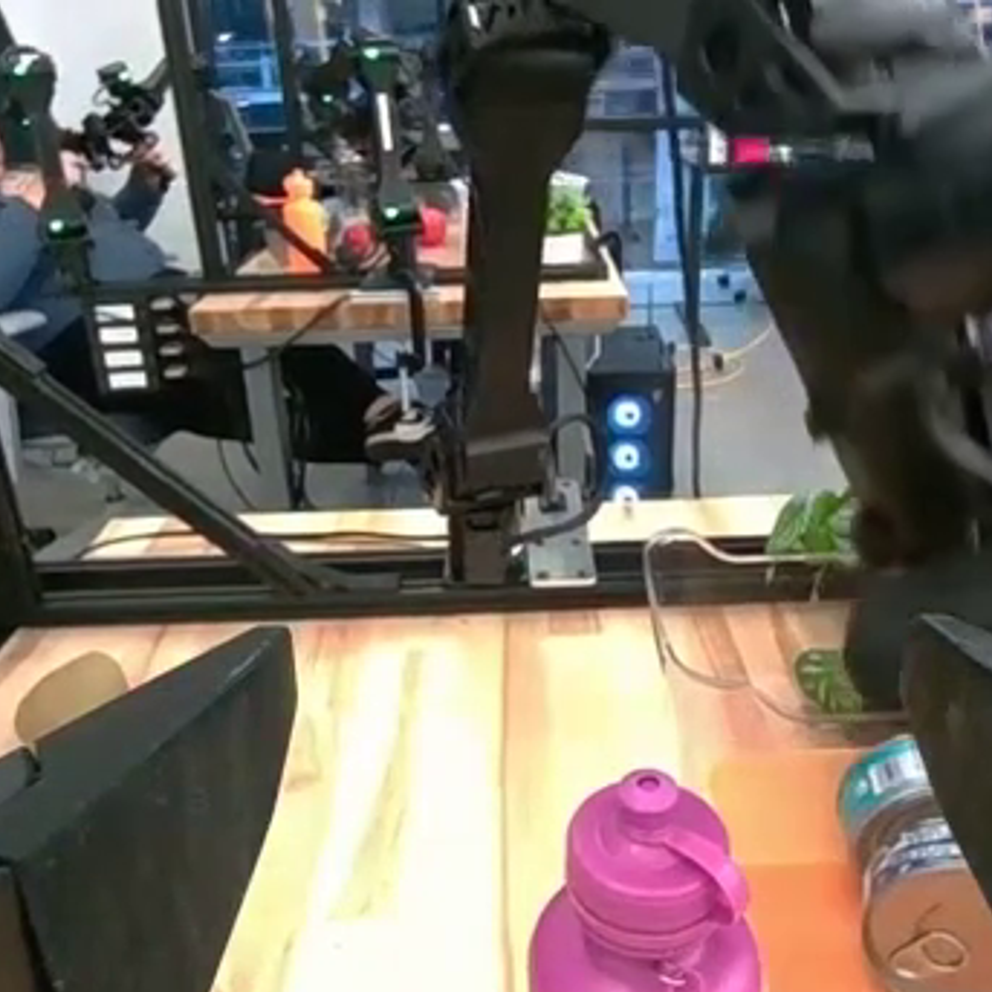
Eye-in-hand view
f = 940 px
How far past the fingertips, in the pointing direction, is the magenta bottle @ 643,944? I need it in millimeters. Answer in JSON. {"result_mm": 102}
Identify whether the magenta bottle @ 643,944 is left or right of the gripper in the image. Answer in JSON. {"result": "right"}
